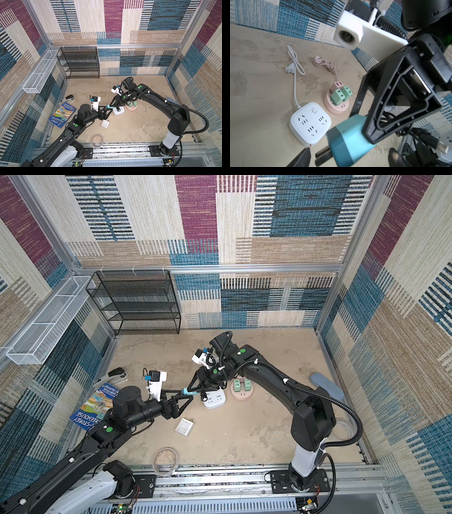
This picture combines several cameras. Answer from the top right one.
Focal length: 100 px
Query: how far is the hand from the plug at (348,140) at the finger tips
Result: 1.2 cm.
